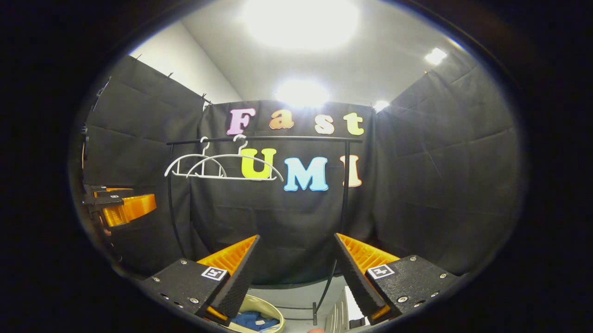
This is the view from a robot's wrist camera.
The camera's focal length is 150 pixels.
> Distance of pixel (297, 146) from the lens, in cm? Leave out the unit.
112
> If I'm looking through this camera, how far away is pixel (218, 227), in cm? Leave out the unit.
89
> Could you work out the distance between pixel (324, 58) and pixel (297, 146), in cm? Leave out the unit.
186
